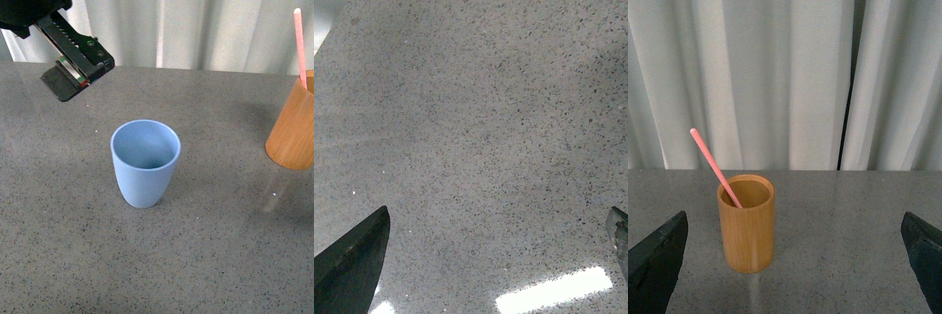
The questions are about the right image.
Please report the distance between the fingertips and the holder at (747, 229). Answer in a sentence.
It's 25.2 cm.
